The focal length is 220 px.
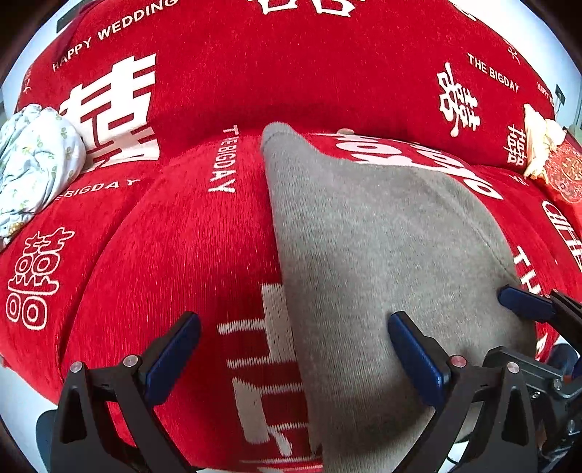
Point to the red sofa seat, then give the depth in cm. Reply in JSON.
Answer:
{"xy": [189, 237], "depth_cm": 19.7}

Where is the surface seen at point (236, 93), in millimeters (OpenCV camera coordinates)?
(-111, -305, 355)

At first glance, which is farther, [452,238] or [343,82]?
[343,82]

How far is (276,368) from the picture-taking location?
0.437ft

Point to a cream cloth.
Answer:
(538, 146)

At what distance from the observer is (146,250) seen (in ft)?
0.620

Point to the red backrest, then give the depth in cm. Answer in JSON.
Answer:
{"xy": [291, 66], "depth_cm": 33.1}

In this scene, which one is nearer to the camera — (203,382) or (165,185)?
(203,382)

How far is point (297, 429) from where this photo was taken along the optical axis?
0.380ft

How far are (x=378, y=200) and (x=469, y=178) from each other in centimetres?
35.6

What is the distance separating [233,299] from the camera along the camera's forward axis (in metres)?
0.159

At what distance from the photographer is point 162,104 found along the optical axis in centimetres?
34.8

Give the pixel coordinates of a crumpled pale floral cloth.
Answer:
(33,160)

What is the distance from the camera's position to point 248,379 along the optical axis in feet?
0.423

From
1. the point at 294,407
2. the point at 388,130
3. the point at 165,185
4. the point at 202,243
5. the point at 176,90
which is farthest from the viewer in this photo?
the point at 388,130

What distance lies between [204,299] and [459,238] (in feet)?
0.669

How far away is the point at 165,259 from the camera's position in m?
0.180

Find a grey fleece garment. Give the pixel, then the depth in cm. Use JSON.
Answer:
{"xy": [382, 255], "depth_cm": 12.3}

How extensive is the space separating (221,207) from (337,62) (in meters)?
0.383

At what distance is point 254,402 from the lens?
0.122m

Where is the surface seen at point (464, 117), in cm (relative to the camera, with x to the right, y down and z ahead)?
(45.9, -35.1, 39.0)

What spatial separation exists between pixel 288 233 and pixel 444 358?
10.2cm
